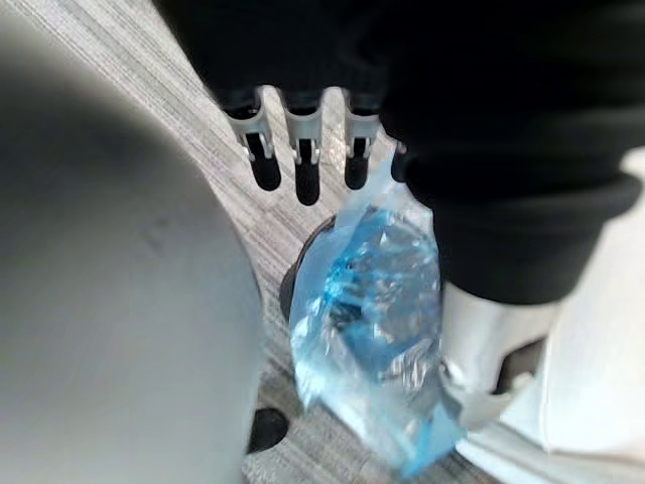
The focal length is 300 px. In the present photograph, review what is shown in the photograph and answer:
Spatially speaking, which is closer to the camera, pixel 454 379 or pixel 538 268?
pixel 538 268

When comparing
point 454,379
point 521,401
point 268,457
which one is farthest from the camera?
point 268,457

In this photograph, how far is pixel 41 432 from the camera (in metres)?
0.09

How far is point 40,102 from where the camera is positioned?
4.25 inches

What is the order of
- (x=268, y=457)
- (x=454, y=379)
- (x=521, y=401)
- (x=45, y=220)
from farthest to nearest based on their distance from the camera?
1. (x=268, y=457)
2. (x=521, y=401)
3. (x=45, y=220)
4. (x=454, y=379)

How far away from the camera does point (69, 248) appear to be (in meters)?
0.10

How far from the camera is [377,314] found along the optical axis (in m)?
0.52

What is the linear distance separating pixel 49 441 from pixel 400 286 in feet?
1.46

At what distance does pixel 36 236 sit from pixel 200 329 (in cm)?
6.4

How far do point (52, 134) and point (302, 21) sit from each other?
10.3 centimetres

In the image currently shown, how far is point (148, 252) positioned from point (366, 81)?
0.10 meters

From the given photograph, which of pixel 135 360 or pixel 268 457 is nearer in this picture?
pixel 135 360

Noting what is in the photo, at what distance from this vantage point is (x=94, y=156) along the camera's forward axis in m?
0.11

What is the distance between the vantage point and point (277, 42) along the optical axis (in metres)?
0.06

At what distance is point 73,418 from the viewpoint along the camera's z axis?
3.59 inches

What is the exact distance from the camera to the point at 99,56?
1.833 feet

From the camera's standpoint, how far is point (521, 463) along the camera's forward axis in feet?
1.23

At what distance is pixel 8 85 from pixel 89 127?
25 mm

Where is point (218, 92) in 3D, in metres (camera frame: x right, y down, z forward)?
(-0.033, -0.045, 0.089)

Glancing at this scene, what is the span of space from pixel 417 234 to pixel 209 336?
1.108 ft

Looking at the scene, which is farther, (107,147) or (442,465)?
(442,465)

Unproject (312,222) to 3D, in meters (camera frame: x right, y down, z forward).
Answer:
(-0.042, -0.058, 0.636)

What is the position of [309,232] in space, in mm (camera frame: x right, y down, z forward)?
(-48, -37, 630)
